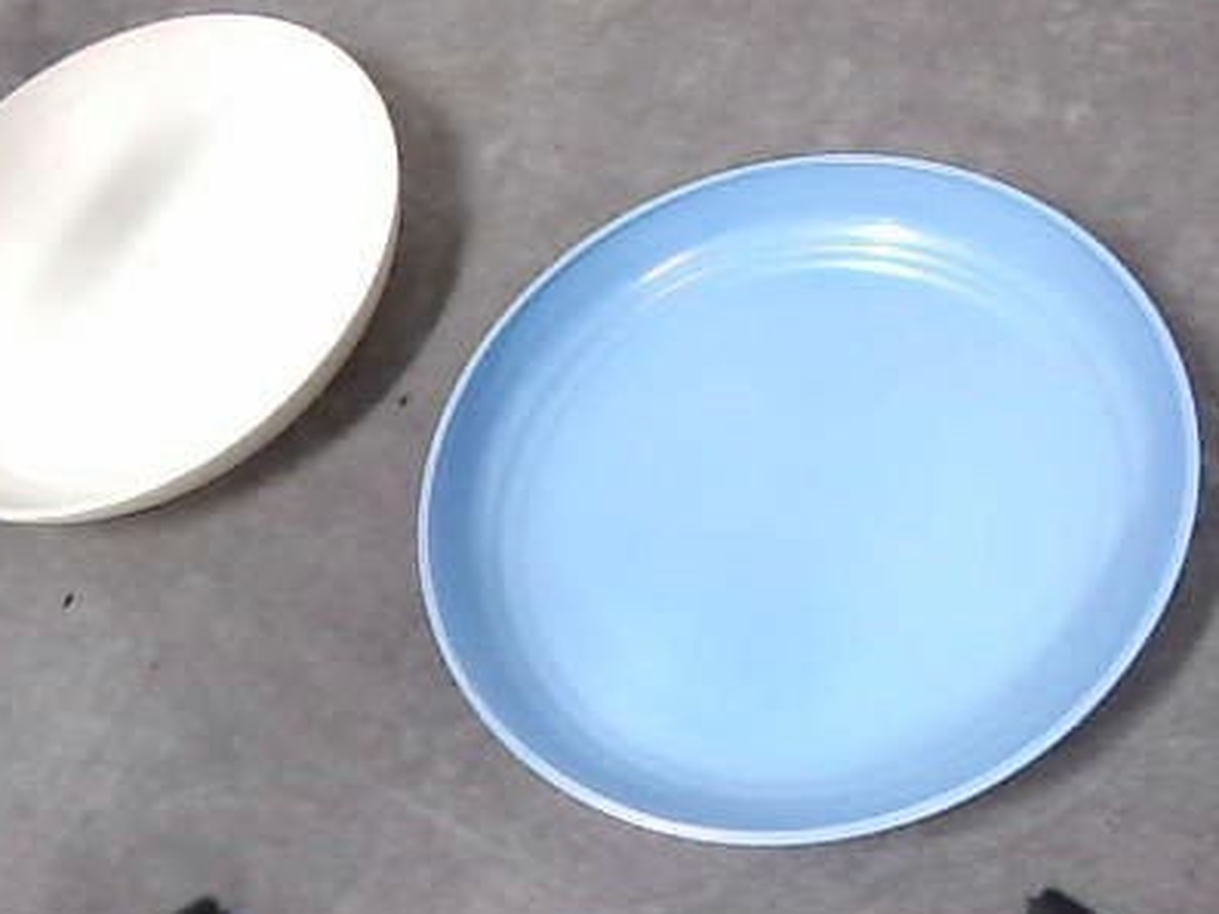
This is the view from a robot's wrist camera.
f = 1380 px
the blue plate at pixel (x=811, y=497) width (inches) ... 7.8
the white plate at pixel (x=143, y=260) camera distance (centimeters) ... 48.0
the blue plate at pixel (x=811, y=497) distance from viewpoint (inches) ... 14.7
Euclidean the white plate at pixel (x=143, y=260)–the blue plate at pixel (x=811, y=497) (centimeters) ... 25.7
